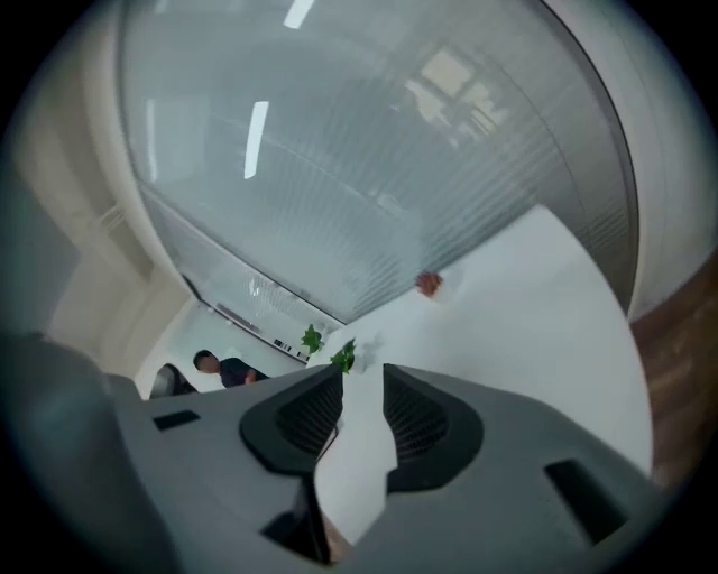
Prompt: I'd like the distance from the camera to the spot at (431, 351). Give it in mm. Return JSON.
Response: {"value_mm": 328}

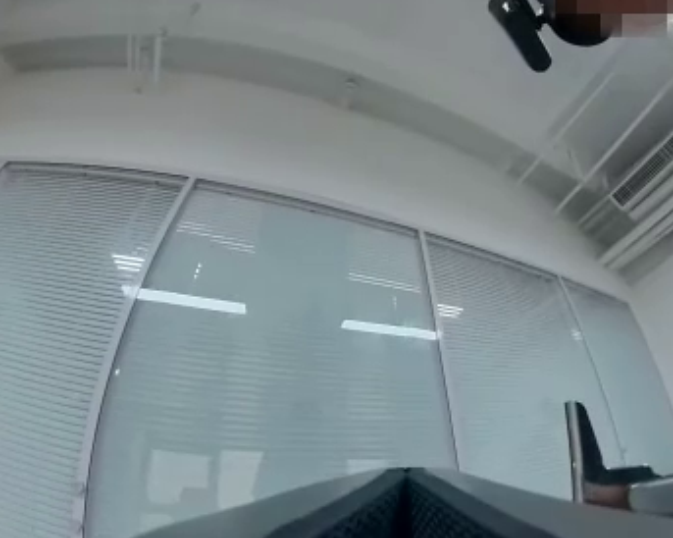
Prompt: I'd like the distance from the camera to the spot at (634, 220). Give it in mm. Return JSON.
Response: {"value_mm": 1950}

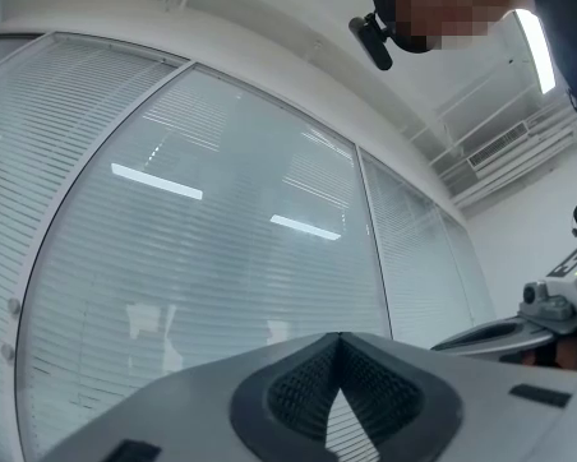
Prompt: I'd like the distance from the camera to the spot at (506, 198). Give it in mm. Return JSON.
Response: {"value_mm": 1711}

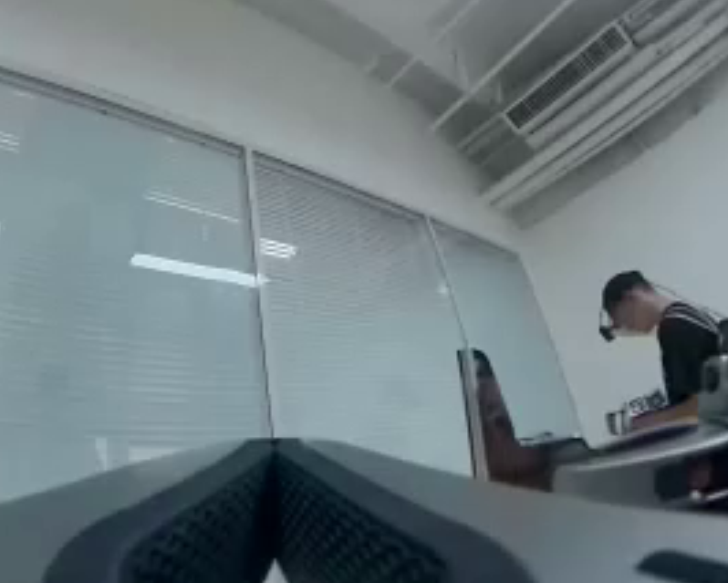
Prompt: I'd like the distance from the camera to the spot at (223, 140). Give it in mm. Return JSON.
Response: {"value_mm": 1501}

